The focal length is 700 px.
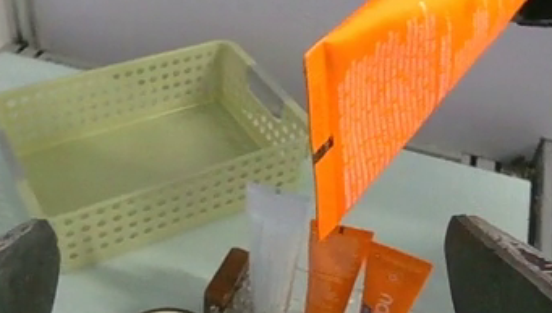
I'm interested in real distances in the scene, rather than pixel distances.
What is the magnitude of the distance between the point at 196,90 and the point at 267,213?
38.2 centimetres

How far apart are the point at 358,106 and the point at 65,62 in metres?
0.94

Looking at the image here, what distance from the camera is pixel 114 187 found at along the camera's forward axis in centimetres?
74.9

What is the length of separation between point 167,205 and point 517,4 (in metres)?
0.51

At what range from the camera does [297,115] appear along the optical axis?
733 mm

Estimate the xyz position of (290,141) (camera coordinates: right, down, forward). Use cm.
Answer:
(1.4, -1.5, 70.1)

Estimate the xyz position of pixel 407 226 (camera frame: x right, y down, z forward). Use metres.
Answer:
(0.137, 0.073, 0.739)

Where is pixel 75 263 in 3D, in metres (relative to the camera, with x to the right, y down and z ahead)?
(-0.191, 0.101, 0.657)

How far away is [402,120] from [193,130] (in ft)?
2.26

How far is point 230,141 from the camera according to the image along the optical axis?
2.696ft

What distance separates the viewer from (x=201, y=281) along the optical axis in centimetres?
66.0

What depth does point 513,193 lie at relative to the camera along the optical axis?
0.79 meters

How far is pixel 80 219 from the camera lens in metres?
0.61

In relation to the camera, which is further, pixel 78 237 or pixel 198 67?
pixel 198 67

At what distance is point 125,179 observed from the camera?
2.493ft

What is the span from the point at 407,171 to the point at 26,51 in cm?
57.7

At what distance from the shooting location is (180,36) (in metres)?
0.94

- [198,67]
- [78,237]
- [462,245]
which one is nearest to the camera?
[462,245]

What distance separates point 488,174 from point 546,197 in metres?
0.07

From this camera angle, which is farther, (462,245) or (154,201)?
(154,201)

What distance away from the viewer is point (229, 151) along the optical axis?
31.66 inches

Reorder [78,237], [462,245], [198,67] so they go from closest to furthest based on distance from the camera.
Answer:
[462,245]
[78,237]
[198,67]
